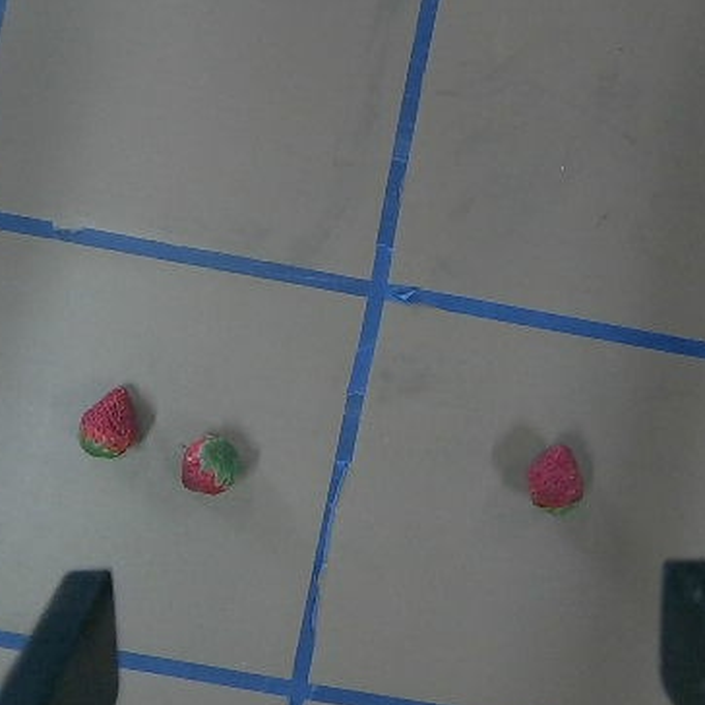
The real width of the strawberry at (107, 425) is roughly 3.5 cm.
Relative to the camera, the strawberry at (107, 425) sits at a depth of 50.0 cm.
